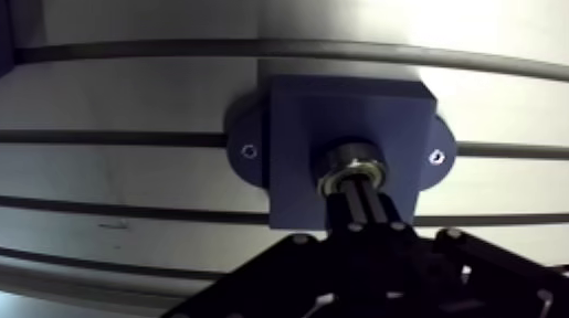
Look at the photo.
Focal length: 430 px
Looking through the camera, the bearing at 351,161 is about 0.183 metres away.
For the point at 245,32 versus the point at 13,305, the deeper object is the point at 13,305.
The point at 156,205 sits 0.241 metres from the camera.
